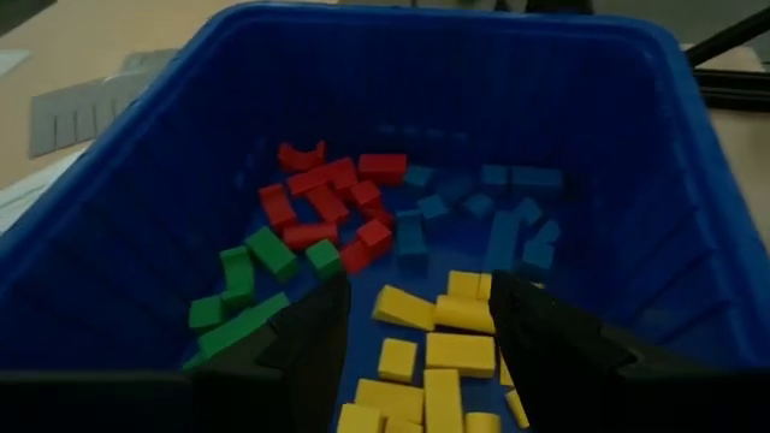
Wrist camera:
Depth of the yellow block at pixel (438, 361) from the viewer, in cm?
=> ~34.6 centimeters
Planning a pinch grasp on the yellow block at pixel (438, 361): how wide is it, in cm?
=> ~3.2 centimeters
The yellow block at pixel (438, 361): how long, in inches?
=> ~2.4 inches
